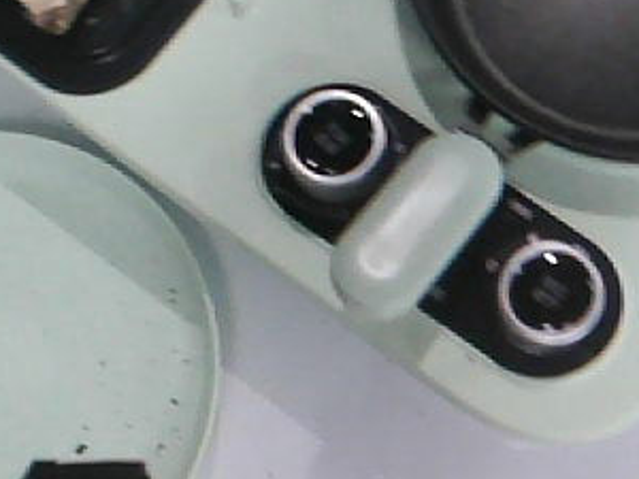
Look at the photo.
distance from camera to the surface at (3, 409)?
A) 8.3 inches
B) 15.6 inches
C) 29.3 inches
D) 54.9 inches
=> B
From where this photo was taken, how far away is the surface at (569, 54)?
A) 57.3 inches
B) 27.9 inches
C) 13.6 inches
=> C
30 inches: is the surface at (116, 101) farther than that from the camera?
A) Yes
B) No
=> B
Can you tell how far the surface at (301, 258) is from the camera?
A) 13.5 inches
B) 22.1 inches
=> A
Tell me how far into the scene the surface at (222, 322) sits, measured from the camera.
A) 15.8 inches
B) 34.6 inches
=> A
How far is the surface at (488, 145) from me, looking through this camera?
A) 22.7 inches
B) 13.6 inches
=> B
